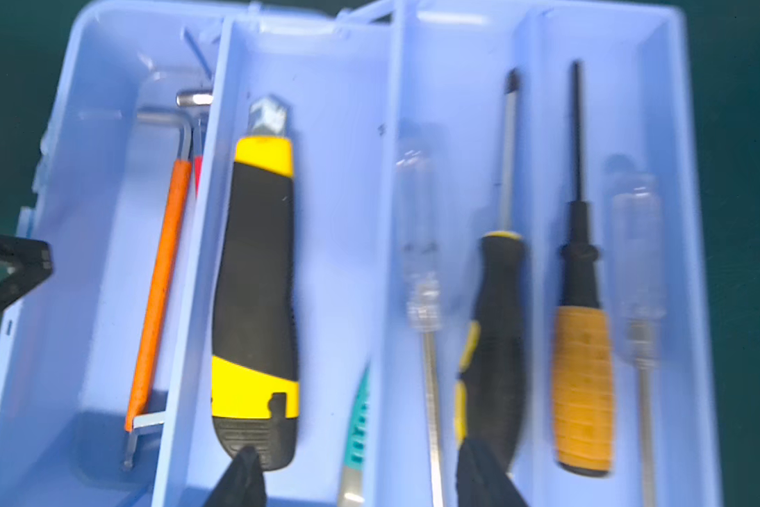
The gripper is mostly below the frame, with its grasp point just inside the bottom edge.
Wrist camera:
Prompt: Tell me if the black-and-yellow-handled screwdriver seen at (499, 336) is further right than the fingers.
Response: yes

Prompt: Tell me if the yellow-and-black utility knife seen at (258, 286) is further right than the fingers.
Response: no

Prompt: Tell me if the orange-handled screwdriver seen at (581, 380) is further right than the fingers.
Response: yes

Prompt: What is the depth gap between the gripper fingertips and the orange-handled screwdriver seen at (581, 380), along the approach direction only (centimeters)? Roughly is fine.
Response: approximately 7cm

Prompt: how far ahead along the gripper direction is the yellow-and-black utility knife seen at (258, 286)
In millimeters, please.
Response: approximately 117mm

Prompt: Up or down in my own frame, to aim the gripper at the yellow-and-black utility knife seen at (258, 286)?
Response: down

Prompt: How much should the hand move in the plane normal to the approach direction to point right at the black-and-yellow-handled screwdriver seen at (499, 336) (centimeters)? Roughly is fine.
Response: right by 6cm, down by 3cm

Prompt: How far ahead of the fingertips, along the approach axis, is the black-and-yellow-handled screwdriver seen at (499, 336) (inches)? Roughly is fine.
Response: approximately 3in

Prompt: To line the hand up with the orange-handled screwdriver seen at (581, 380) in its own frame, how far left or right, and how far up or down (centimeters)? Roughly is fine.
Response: right by 9cm, down by 4cm

